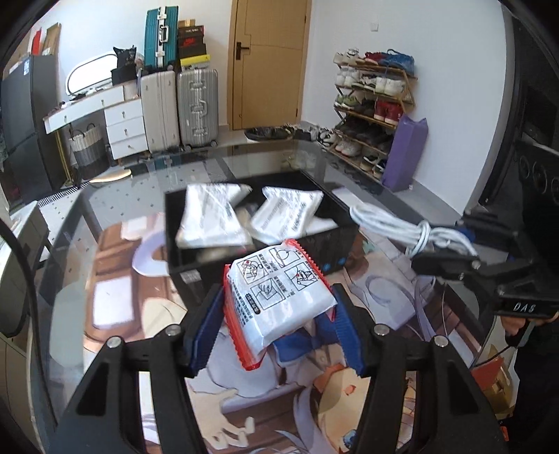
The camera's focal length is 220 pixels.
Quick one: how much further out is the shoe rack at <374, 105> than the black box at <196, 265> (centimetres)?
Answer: 117.2 cm
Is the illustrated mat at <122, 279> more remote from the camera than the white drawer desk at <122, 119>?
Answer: no
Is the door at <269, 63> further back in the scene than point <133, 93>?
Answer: yes
